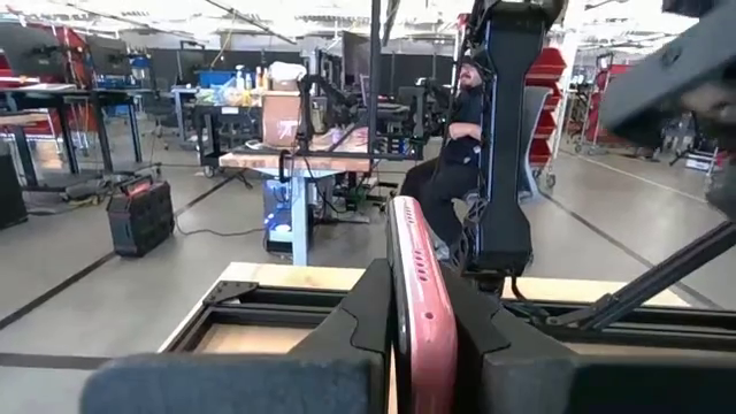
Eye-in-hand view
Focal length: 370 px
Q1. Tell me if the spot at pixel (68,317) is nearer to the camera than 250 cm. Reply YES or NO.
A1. YES

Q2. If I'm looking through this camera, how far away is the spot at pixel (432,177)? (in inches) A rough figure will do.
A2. ~92 in

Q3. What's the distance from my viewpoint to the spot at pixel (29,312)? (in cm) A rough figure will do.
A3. ~180 cm

